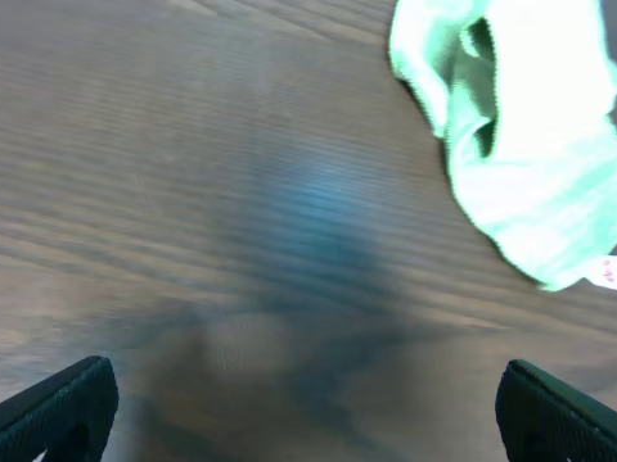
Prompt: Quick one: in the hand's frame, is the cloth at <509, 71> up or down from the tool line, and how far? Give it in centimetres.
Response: 5.2 centimetres up

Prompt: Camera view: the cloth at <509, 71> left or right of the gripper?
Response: Right

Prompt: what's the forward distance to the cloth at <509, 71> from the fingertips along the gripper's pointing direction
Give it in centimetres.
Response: Around 16.3 centimetres

